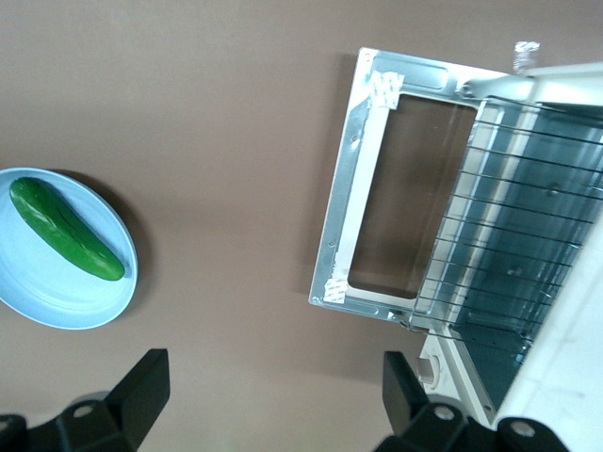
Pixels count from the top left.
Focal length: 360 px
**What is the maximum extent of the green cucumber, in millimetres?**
157

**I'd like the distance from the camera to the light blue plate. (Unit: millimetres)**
500

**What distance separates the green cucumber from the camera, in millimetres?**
423

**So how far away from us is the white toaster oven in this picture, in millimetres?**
381

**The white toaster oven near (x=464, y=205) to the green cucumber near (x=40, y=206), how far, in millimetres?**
482

